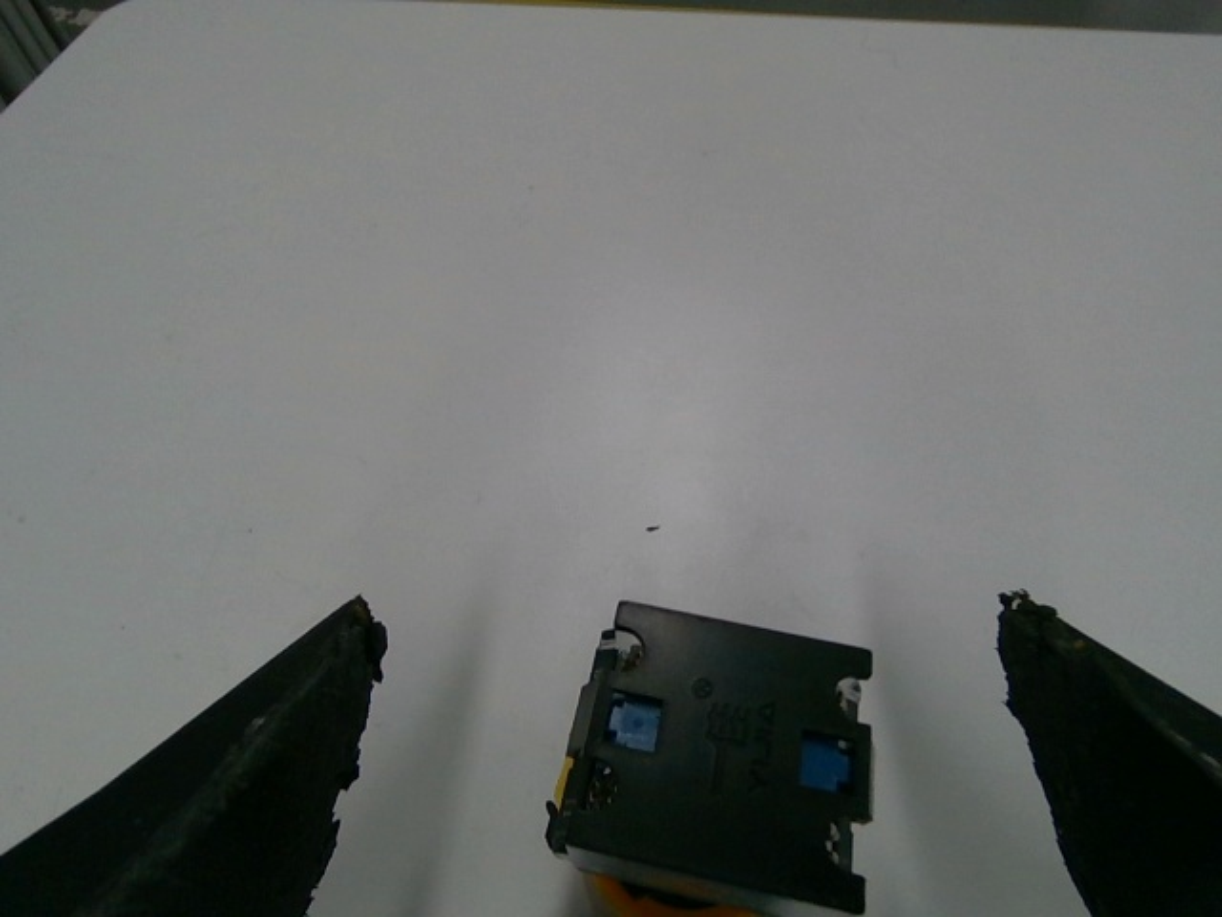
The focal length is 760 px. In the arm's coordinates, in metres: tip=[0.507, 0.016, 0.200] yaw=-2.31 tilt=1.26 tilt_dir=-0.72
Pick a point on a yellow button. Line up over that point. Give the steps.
Yellow button: pixel (716, 755)
Where the gripper would land: (678, 630)
Error right in the image ~ 0.004 m
Error up in the image ~ -0.018 m
Image right, in the arm's axes = (cos(yaw), sin(yaw)) = (cos(-2.31), sin(-2.31)) = (-0.674, -0.739)
Image up, in the arm's axes = (-sin(yaw), cos(yaw)) = (0.739, -0.674)
Move = error right * image right + error up * image up = 0.004 * (-0.674, -0.739) + (-0.018) * (0.739, -0.674) = (-0.016, 0.009) m
Goal = tip + move = (0.507, 0.016) + (-0.016, 0.009) = (0.491, 0.025) m
Length of the move = sqrt((-0.016)**2 + 0.009**2) = 0.018 m
Lined up before the move (within 0.02 m)? 0.018 < 0.02, so yes
